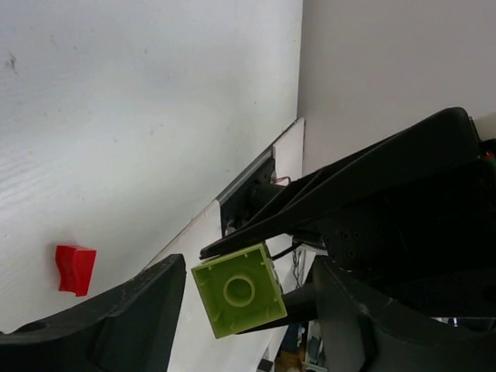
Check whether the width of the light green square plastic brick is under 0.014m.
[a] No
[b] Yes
[a]
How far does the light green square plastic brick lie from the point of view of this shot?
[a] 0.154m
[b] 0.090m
[a]
